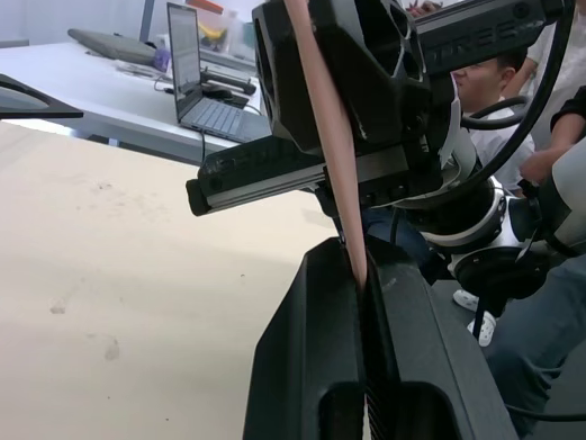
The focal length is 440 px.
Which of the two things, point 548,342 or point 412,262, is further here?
point 548,342

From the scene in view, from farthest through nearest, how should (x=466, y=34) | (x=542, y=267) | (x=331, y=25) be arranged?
1. (x=542, y=267)
2. (x=466, y=34)
3. (x=331, y=25)

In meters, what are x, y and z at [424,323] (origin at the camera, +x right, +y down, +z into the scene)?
(0.019, 0.015, 0.065)

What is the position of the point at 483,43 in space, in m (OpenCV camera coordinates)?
(0.056, -0.052, 0.127)

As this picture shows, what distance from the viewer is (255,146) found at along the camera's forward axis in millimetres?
146

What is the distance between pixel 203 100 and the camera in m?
1.054

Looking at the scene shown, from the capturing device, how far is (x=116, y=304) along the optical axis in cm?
35.5

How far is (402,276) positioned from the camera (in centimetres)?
7.3

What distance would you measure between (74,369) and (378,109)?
280 millimetres

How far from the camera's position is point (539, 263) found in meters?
0.313

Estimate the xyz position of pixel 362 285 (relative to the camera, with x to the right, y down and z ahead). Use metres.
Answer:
(0.012, 0.011, 0.077)

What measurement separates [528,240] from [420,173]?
213 millimetres

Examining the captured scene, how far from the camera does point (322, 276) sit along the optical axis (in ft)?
0.245

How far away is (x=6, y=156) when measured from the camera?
1.726 ft

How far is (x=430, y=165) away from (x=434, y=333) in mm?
93

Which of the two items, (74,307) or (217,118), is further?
(217,118)

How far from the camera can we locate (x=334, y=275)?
7.5cm

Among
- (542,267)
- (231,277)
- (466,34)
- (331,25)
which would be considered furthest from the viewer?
(231,277)

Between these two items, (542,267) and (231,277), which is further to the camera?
(231,277)

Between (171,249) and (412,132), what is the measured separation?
37.1 centimetres

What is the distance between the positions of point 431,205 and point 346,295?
0.223 metres

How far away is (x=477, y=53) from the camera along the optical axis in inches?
5.03

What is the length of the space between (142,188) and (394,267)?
0.528m
